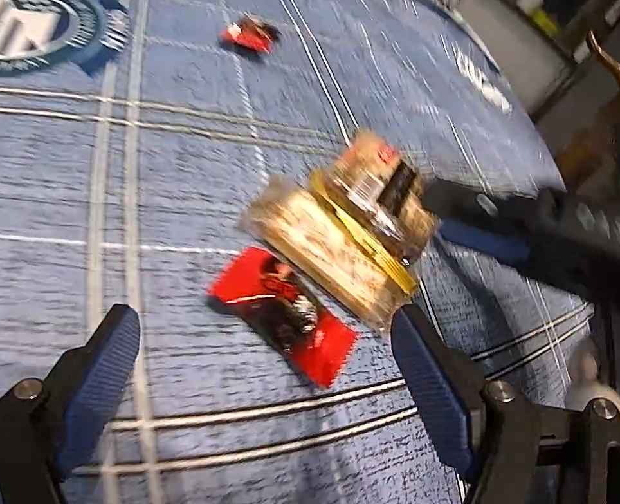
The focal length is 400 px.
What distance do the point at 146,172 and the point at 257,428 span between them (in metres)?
0.120

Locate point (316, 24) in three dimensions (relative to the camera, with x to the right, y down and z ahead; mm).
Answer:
(11, -219, 341)

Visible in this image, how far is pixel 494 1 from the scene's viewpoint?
1.273 m

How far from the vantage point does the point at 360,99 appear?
30.0cm

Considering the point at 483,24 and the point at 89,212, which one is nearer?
the point at 89,212

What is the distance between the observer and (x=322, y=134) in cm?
24.7

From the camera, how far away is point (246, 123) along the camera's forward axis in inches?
8.52

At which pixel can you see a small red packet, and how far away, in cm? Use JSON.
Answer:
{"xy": [249, 33], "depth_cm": 24.8}

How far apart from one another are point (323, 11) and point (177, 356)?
15.09 inches

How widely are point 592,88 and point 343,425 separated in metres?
1.207

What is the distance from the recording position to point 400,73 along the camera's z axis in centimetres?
36.9

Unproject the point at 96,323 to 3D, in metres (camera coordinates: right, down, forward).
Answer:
(-0.075, 0.027, 0.125)

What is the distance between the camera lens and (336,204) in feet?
0.657

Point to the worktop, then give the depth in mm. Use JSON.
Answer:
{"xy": [24, 196], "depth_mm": 129}

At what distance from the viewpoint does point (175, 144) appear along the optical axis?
0.599 ft

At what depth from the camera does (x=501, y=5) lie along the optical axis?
4.191ft

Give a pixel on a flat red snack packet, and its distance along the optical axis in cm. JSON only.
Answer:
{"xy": [284, 315], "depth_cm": 15.5}

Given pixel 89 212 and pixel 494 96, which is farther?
pixel 494 96

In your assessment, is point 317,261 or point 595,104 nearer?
point 317,261
